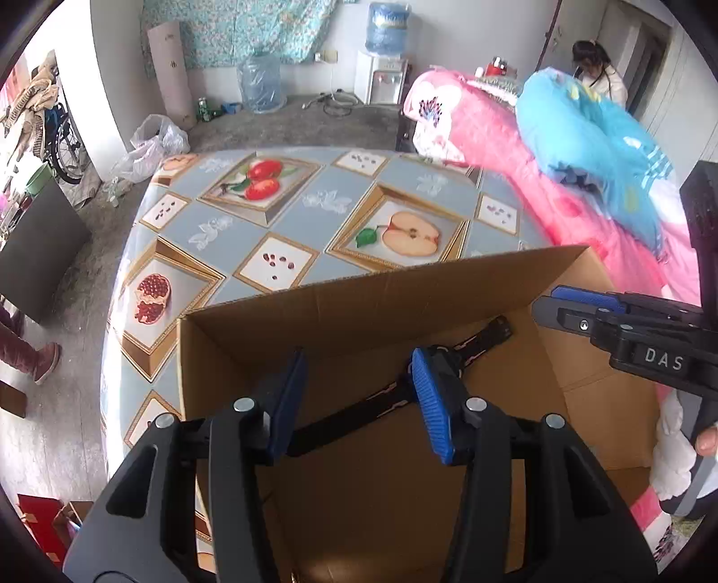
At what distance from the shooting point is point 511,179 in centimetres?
41.8

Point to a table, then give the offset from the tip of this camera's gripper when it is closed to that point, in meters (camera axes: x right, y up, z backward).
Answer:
(313, 210), offset (-0.056, 0.124, -0.186)

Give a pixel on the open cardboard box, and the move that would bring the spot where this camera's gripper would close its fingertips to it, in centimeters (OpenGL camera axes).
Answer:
(382, 292), offset (1.2, 3.1, -2.4)

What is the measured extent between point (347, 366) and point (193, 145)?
1.605 meters

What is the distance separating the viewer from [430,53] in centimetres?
138.7

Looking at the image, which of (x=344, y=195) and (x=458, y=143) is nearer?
(x=344, y=195)

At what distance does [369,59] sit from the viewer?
4.251 feet

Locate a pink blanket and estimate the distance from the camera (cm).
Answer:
(560, 197), 35.4 cm

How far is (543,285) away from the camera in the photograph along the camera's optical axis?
0.224 metres

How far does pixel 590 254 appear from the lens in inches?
6.94

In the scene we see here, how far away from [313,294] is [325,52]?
1.973 m

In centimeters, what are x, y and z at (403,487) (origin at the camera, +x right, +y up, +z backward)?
(3.3, -16.2, -17.4)

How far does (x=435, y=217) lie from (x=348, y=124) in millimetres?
1355

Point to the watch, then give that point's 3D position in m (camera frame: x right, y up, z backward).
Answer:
(385, 398), at (0.020, -0.091, -0.208)

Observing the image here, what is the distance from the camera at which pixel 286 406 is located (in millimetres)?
82

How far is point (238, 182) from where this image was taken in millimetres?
338

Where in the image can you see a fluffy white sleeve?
(673, 448)

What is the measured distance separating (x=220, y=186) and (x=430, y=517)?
449mm

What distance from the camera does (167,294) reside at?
0.787 feet

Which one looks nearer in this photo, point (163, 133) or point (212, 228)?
point (212, 228)

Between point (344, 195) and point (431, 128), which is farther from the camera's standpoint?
point (431, 128)

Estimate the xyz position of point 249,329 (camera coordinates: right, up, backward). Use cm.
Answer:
(-6.4, -2.5, -14.6)
